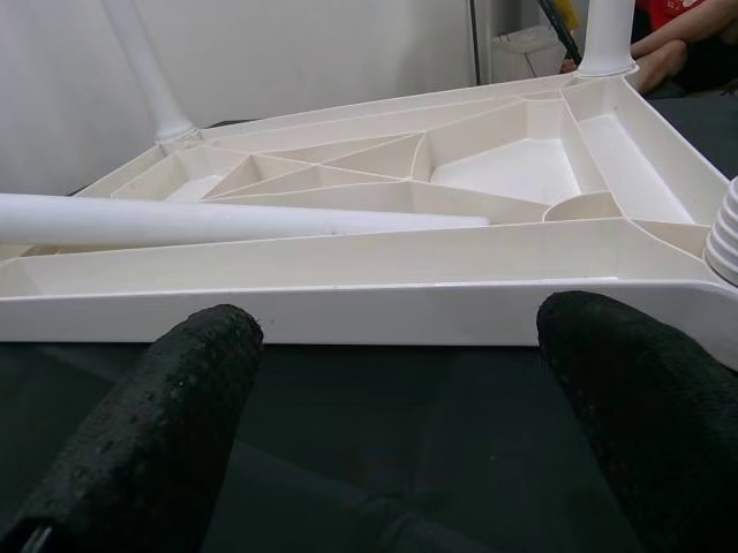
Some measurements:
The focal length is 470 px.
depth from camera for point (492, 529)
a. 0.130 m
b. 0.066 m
a. 0.130 m
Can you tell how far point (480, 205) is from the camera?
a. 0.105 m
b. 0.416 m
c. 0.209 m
c. 0.209 m
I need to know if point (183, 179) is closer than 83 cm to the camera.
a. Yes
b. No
a. Yes
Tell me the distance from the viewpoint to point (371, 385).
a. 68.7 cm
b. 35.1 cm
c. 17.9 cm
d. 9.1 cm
c. 17.9 cm
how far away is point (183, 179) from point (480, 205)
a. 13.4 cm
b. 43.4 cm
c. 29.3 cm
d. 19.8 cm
c. 29.3 cm
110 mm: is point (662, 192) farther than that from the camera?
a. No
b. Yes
b. Yes
